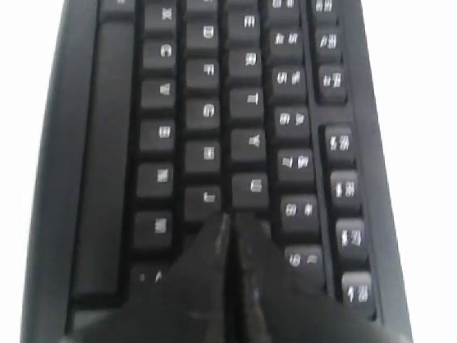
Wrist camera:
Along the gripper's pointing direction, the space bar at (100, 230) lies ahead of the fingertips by 35 mm.
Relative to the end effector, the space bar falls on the left.
